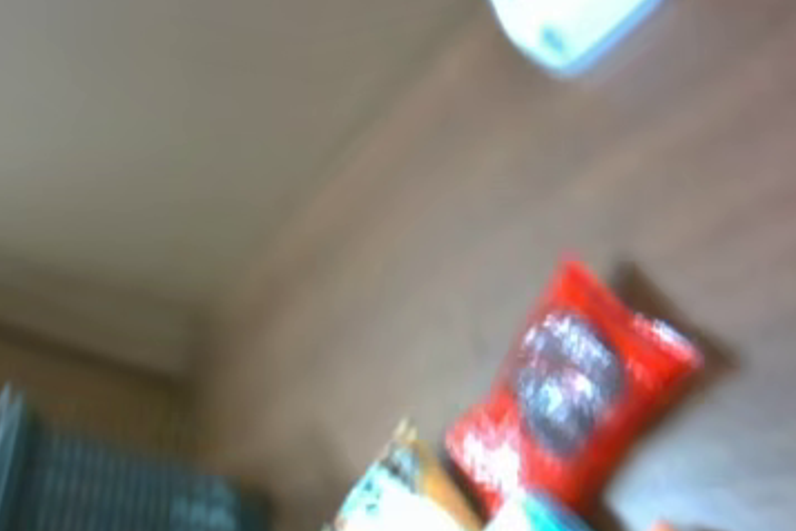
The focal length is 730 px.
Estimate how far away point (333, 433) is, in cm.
69.5
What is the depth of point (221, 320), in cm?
107.9
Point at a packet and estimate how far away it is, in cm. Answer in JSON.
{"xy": [603, 362], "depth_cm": 38.8}
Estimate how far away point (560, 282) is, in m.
0.430
